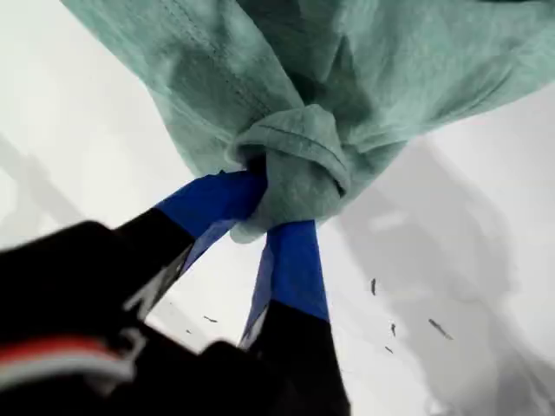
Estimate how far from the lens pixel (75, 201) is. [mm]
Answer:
301
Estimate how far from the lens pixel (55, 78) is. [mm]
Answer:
251
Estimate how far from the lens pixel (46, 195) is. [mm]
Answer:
310
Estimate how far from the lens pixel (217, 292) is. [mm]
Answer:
287
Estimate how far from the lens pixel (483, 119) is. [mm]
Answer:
154
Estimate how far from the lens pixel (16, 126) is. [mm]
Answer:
280
